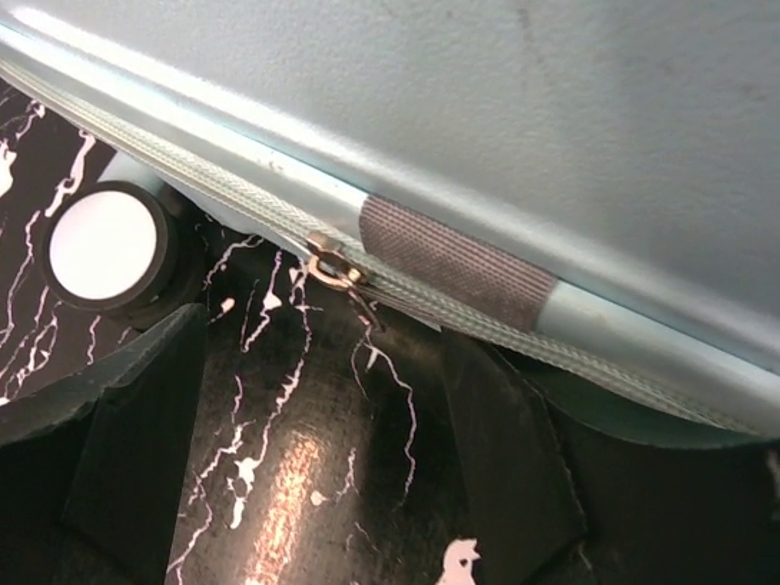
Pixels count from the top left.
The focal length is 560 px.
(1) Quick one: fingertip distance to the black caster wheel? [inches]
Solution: 4.2
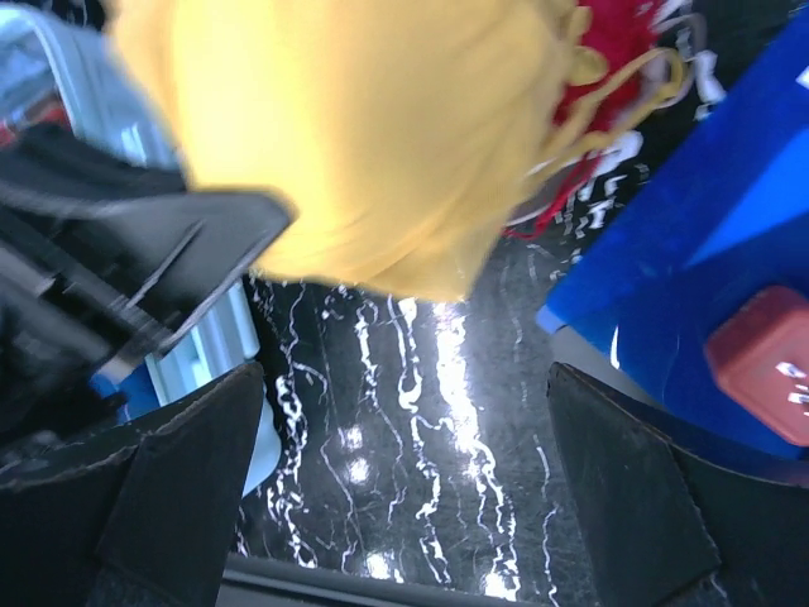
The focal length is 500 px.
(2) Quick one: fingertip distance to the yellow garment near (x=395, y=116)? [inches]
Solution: 3.2
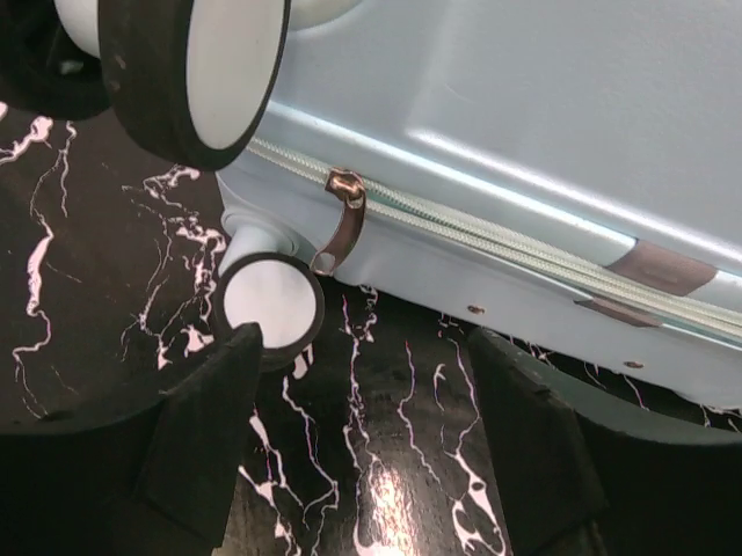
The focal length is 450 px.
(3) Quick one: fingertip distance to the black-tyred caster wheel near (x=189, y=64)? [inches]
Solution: 3.7
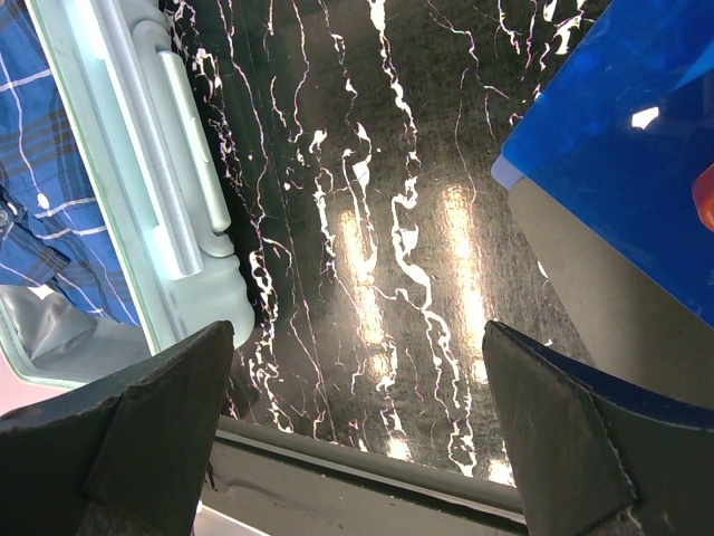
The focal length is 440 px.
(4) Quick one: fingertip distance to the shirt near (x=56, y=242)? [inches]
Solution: 15.5
